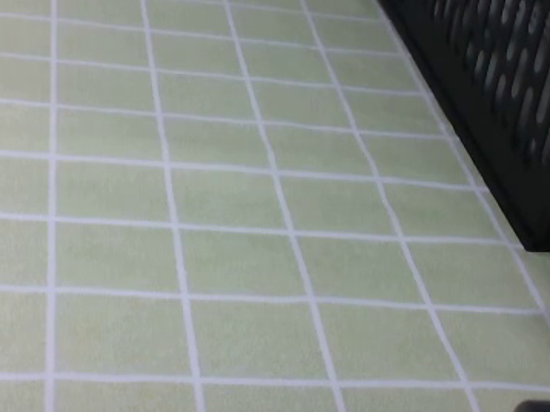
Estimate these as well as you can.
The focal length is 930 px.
Who is nearer to the camera, pixel (281, 235) or pixel (254, 125)?
pixel (281, 235)
Who is nearer to the camera, pixel (165, 382) or pixel (63, 226)?
pixel (165, 382)
Who is nearer to the camera, pixel (268, 137) or pixel (389, 383)?
pixel (389, 383)
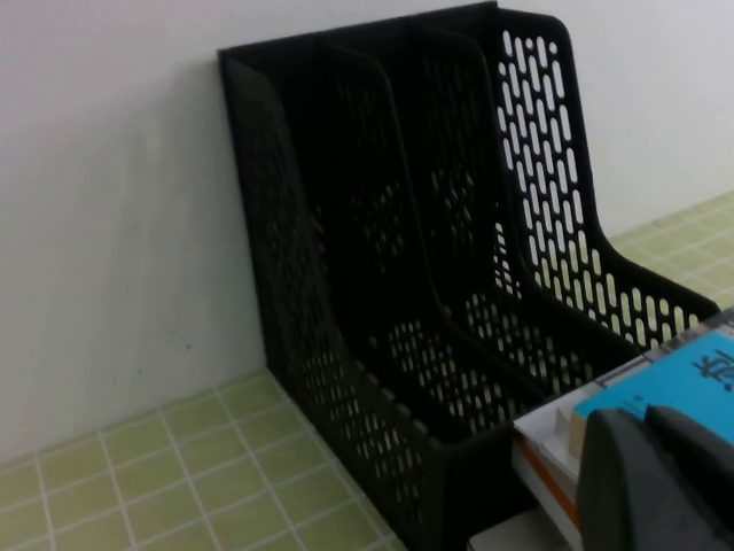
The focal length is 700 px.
Who is nearer to the camera, pixel (530, 474) or pixel (619, 317)?
pixel (530, 474)
Who is nearer to the camera, pixel (218, 302) or pixel (351, 401)?
pixel (351, 401)
Who is nearer to the camera, pixel (708, 216) or pixel (551, 101)?
pixel (551, 101)
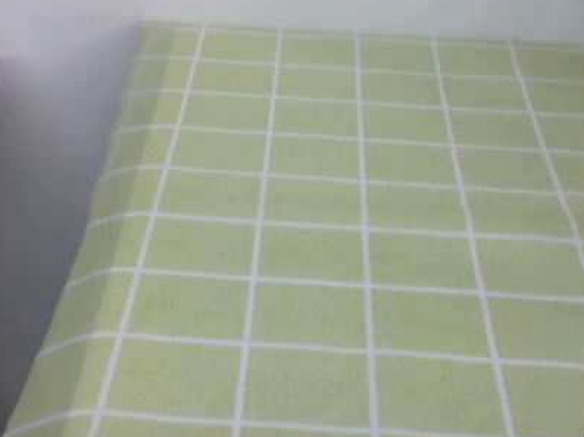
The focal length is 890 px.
Who is nearer to the camera, pixel (240, 372) or pixel (75, 34)?
pixel (240, 372)
Who is nearer to the camera, pixel (465, 244) or pixel (558, 13)?
pixel (465, 244)
Who is nearer to the camera, pixel (36, 402) or pixel (293, 81)?
pixel (36, 402)
